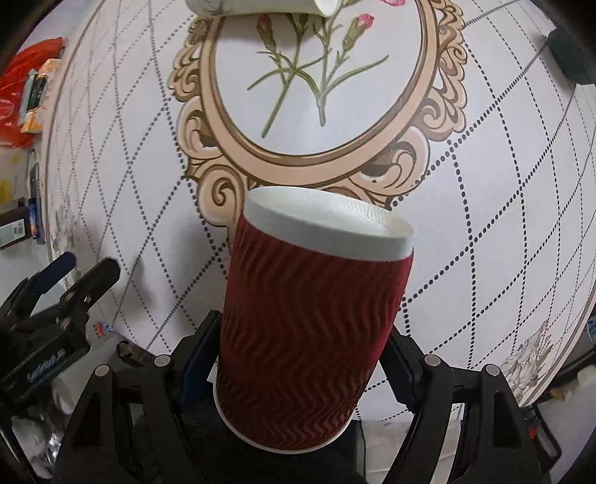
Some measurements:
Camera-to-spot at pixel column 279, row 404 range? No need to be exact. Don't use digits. Seven centimetres.
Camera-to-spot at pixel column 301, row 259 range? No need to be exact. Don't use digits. Six centimetres.
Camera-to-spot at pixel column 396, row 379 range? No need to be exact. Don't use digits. Eight centimetres.
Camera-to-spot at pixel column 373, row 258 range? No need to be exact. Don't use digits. Six centimetres.
